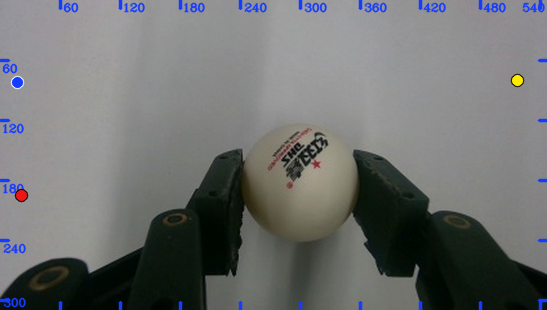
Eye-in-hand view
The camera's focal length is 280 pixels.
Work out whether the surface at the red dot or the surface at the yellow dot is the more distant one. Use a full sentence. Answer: In this photo, of the surface at the red dot and the surface at the yellow dot, the more distant one is the surface at the red dot.
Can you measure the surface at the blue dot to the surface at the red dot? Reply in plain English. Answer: Straight-line distance, the surface at the blue dot to the surface at the red dot: 0.063 meters.
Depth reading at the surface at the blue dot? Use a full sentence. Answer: The surface at the blue dot sits 0.154 meters from the camera.
